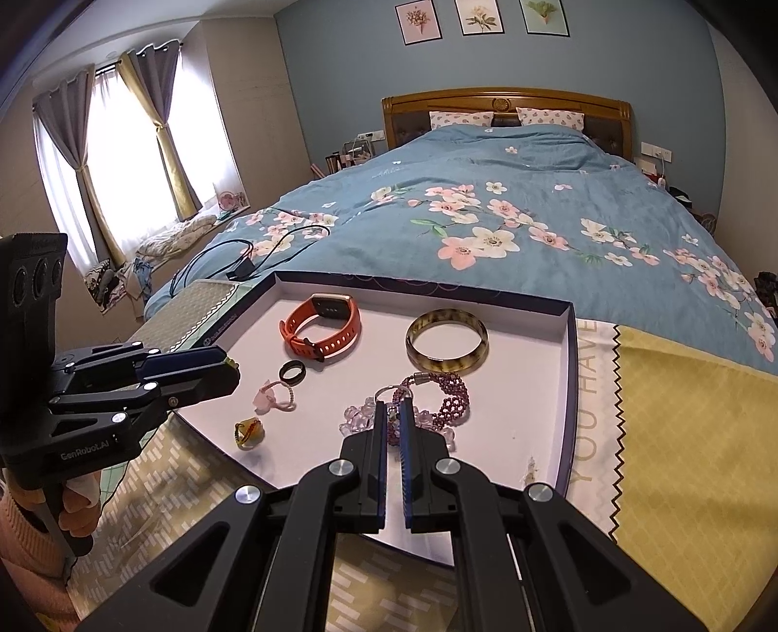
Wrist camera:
the orange watch located at <328, 306> est. width: 0.07 m
the orange watch located at <328, 306> camera distance: 0.26 m
